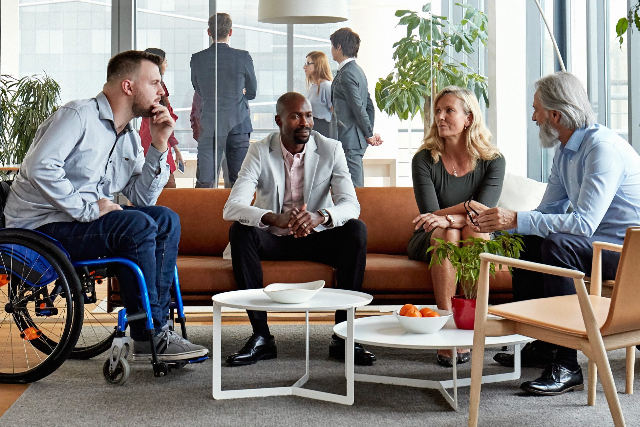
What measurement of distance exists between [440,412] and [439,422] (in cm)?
10

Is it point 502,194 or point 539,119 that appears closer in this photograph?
point 539,119

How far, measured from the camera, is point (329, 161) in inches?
137

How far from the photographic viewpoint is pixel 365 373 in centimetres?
294

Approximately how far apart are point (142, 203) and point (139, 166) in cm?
16

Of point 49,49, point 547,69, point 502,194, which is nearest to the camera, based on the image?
point 502,194

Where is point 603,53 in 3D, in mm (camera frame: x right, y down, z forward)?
(1894, -1072, 4811)

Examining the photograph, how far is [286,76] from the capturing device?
4.65 metres

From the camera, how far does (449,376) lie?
2876 mm

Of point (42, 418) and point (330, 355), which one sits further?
point (330, 355)

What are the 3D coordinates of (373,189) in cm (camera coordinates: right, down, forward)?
(28, -13, 386)

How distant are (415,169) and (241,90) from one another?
1616mm

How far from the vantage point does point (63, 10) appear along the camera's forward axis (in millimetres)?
4608

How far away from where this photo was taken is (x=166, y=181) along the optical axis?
317 cm

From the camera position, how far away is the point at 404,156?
4652 millimetres

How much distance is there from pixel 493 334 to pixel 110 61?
1.88 meters

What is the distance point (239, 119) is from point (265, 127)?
175mm

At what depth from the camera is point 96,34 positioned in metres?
4.68

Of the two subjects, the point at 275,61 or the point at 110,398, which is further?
the point at 275,61

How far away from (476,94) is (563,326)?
3.27 metres

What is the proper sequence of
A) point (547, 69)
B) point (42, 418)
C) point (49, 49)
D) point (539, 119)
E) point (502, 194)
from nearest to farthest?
point (42, 418) < point (539, 119) < point (502, 194) < point (49, 49) < point (547, 69)

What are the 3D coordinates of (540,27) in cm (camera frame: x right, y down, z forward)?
(173, -146, 566)

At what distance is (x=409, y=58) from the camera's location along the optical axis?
4667 millimetres
